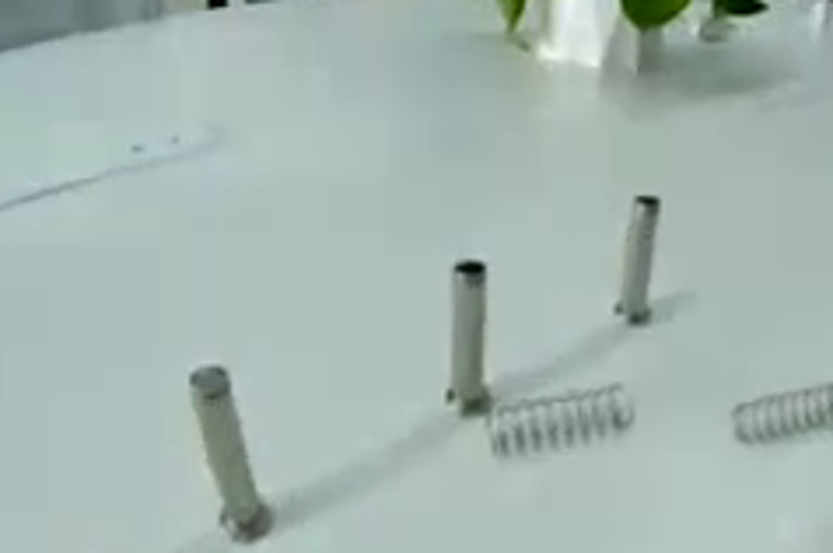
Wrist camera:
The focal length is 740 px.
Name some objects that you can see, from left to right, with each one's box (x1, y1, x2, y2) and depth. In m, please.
metal cylindrical pin: [189, 368, 273, 539]; 0.204 m
metal cylindrical pin: [448, 259, 490, 416]; 0.266 m
metal cylindrical pin: [616, 196, 662, 326]; 0.315 m

